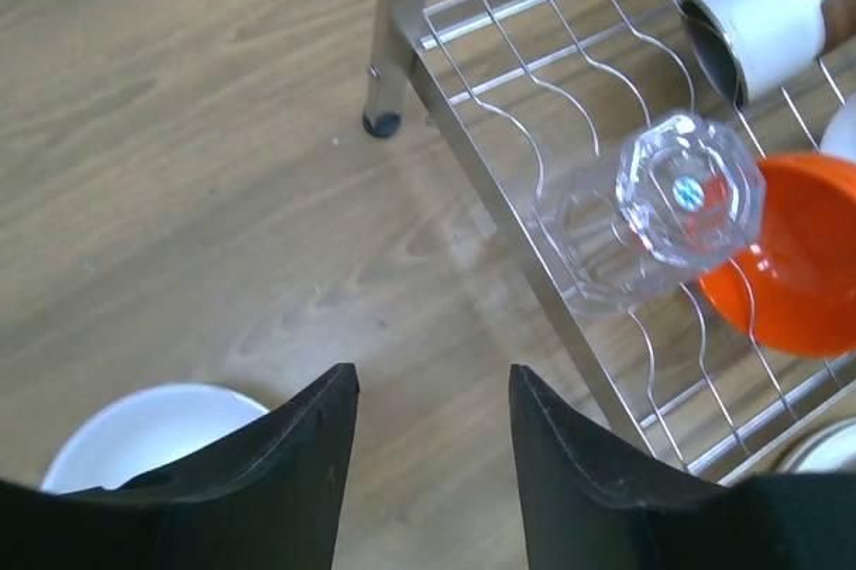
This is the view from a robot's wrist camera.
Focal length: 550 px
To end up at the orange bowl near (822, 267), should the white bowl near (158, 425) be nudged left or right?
right
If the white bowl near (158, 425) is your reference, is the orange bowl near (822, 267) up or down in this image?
up
